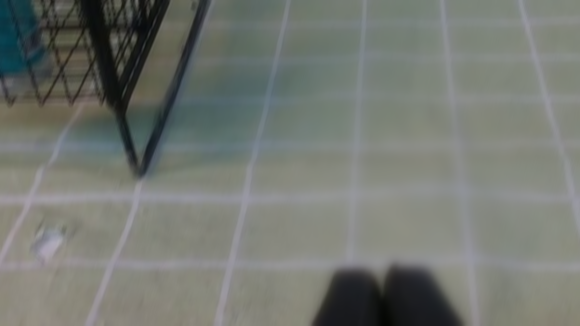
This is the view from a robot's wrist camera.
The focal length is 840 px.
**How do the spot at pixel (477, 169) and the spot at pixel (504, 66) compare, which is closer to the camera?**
the spot at pixel (477, 169)

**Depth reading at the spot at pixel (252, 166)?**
423 mm

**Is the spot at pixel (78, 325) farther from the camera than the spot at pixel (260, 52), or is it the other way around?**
the spot at pixel (260, 52)

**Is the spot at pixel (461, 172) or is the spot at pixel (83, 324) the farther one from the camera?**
the spot at pixel (461, 172)

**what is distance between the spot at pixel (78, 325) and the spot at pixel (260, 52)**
222 mm

